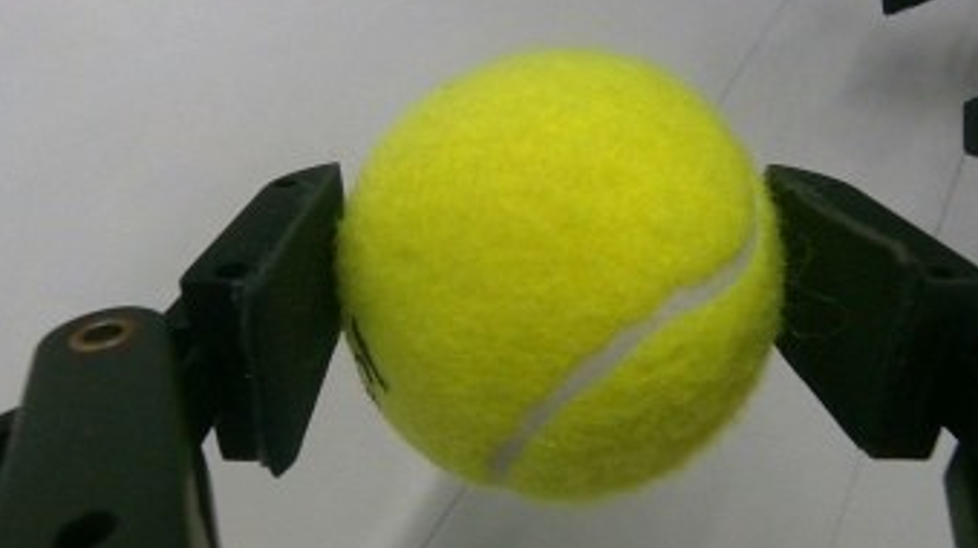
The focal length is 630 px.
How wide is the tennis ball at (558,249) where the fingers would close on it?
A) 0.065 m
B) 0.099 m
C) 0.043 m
A
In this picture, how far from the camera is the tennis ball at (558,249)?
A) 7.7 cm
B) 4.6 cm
A
